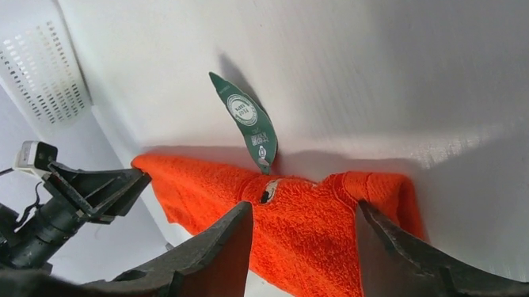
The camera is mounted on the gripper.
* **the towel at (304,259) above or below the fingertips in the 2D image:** Below.
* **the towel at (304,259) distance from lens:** 7.2 inches.
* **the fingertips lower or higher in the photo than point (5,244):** Higher.
